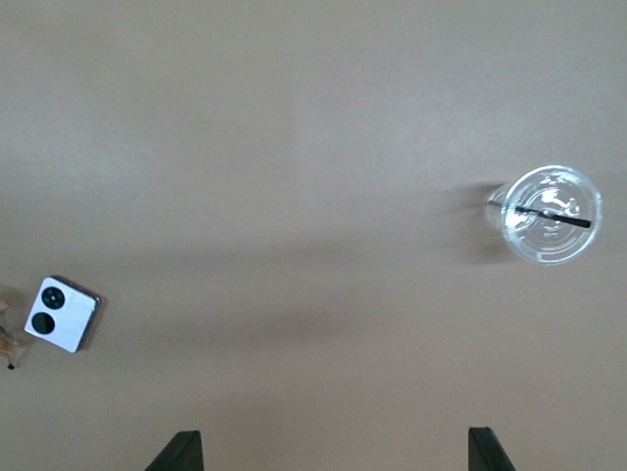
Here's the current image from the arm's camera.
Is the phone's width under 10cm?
Yes
